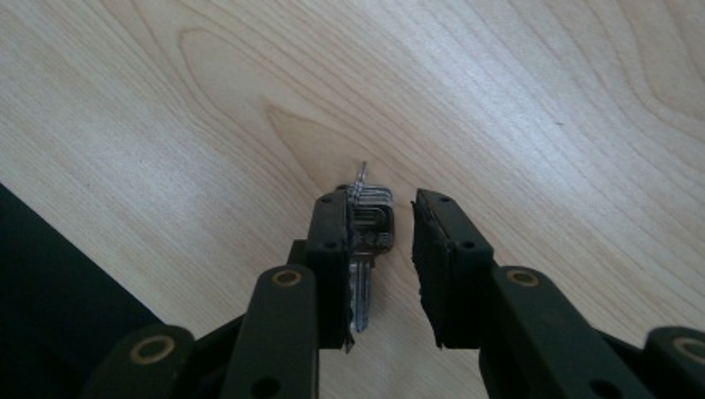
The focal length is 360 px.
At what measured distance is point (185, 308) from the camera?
159 millimetres

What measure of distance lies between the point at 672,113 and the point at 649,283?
0.215 ft

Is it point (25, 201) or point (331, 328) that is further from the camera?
point (25, 201)

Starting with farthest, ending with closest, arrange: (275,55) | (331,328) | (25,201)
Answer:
(25,201) > (275,55) > (331,328)

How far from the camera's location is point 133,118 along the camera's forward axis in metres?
0.14

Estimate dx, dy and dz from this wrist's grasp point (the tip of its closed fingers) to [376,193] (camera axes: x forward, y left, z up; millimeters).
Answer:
(27, -1, 9)

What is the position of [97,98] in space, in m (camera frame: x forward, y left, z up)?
(0.142, 0.101, 0.040)

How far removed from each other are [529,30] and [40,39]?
7.22 inches

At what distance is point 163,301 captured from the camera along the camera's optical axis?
15.9 centimetres

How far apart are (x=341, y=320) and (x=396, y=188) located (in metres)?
0.07

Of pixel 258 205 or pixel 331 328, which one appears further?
pixel 258 205

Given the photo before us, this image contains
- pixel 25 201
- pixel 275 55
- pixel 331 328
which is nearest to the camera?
pixel 331 328

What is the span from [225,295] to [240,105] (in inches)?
3.16

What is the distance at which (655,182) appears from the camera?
134 millimetres

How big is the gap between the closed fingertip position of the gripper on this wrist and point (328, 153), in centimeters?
4.1

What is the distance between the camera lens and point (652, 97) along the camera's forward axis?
0.419 ft

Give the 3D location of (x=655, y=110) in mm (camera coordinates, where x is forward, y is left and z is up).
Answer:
(129, -109, 32)

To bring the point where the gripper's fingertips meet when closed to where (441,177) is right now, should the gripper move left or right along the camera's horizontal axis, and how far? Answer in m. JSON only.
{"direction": "right", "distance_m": 0.026}

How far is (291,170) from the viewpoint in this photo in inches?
5.61

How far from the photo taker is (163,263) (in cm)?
15.5

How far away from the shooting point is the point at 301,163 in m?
0.14

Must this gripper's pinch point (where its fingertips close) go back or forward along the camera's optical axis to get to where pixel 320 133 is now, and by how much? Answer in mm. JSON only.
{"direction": "forward", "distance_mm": 26}

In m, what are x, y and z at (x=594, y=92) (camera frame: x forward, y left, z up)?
(0.129, -0.087, 0.038)

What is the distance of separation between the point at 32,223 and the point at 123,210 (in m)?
0.05

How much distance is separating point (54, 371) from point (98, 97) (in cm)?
18.9

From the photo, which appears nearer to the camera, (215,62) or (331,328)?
(331,328)

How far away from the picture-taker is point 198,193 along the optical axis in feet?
0.48
